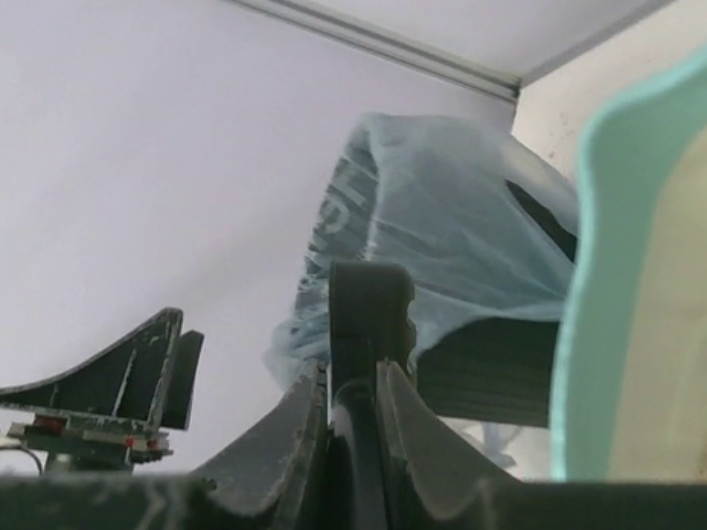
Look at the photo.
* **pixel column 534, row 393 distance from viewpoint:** 43.4 centimeters.
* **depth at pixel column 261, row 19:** 84.2 centimeters.
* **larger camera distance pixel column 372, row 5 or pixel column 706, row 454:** Pixel column 372, row 5.
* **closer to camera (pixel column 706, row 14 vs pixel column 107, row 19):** Pixel column 706, row 14.
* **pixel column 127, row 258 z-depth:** 78.5 centimeters.
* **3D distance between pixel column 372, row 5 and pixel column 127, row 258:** 46.2 centimeters.
